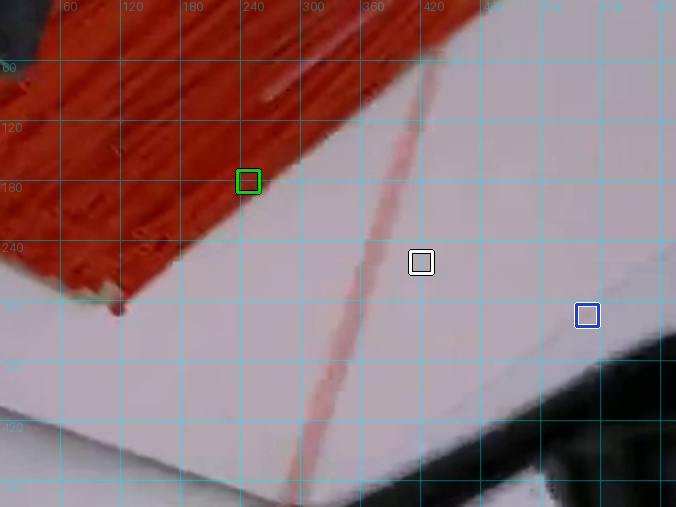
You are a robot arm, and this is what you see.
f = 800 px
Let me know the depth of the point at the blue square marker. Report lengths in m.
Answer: 0.816
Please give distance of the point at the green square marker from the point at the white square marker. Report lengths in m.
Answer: 0.190
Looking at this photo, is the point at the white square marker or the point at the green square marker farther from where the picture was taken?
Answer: point at the white square marker
